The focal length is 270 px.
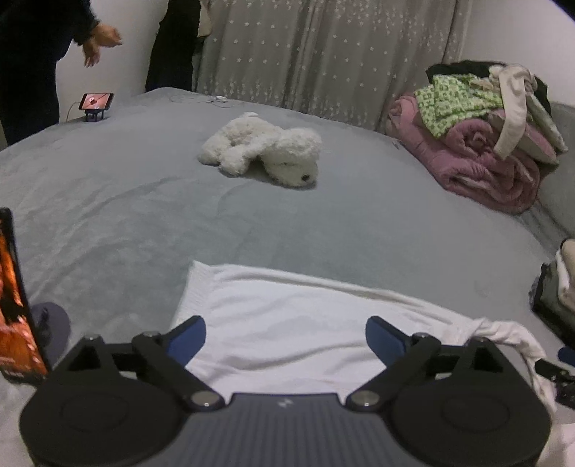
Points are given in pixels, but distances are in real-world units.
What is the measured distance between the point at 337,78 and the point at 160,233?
2256 mm

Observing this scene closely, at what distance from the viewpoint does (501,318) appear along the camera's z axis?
0.345 meters

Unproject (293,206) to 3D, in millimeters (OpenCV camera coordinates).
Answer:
(11, -48, 489)

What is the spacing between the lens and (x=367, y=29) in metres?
1.773

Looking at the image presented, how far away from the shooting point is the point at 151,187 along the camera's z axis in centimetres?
44.8

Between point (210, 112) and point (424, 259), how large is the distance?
1.017 meters

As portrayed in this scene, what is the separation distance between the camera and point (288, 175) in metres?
0.552

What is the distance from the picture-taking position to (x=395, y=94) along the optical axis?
6.717ft

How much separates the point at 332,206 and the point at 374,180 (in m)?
0.260

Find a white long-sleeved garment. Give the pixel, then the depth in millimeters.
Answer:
(288, 318), 269 millimeters

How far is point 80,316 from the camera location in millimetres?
218

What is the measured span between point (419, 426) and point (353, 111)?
8.178 feet

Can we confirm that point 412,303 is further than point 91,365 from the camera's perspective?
Yes

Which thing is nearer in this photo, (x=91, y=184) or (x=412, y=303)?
(x=412, y=303)

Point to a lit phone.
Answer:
(11,300)

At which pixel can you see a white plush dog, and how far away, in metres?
(266,151), 0.530 metres

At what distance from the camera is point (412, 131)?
1.145m

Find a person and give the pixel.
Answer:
(36, 60)

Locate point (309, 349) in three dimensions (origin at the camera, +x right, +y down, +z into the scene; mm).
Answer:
(22, 111, 243)

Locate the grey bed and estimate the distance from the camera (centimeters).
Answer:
(251, 224), 41.5 centimeters

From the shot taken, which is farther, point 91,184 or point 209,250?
point 91,184

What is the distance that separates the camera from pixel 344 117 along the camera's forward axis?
7.354 ft
